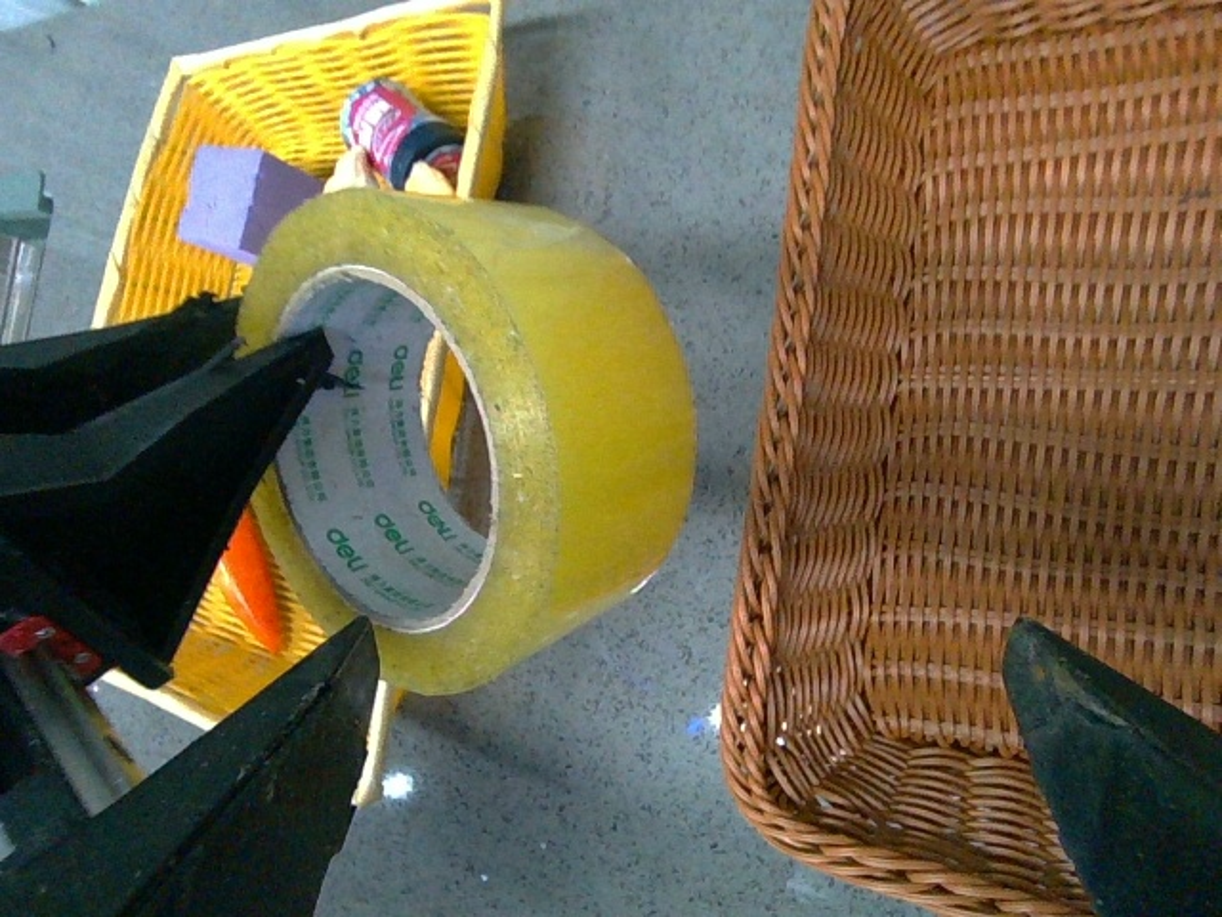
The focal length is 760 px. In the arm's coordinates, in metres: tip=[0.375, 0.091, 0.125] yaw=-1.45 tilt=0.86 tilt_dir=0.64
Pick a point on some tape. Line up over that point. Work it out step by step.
Tape: pixel (548, 319)
Spot straight below the gripper: (912, 628)
Offset right in the image: about -0.036 m
Offset up in the image: about 0.060 m
Image right, in the arm's axes = (cos(yaw), sin(yaw)) = (cos(-1.45), sin(-1.45)) = (0.121, -0.993)
Image up, in the arm's axes = (-sin(yaw), cos(yaw)) = (0.993, 0.121)
Move = offset right * image right + offset up * image up = -0.036 * (0.121, -0.993) + 0.060 * (0.993, 0.121) = (0.055, 0.043) m
Goal = tip + move = (0.375, 0.091) + (0.055, 0.043) = (0.430, 0.134) m
Length of the move = sqrt(0.055^2 + 0.043^2) = 0.070 m
Lined up before moving (within 0.02 m)? 0.070 >= 0.02, so no
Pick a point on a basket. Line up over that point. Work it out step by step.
Basket: pixel (990, 421)
Spot straight below the gripper: (912, 628)
Offset right in the image: about 0.032 m
Offset up in the image: about 0.077 m
Image right, in the arm's axes = (cos(yaw), sin(yaw)) = (cos(-1.45), sin(-1.45)) = (0.121, -0.993)
Image up, in the arm's axes = (-sin(yaw), cos(yaw)) = (0.993, 0.121)
Move = offset right * image right + offset up * image up = 0.032 * (0.121, -0.993) + 0.077 * (0.993, 0.121) = (0.080, -0.022) m
Goal = tip + move = (0.375, 0.091) + (0.080, -0.022) = (0.455, 0.069) m
Length of the move = sqrt(0.080^2 + (-0.022)^2) = 0.083 m
Lined up before moving (within 0.02 m)? 0.083 >= 0.02, so no
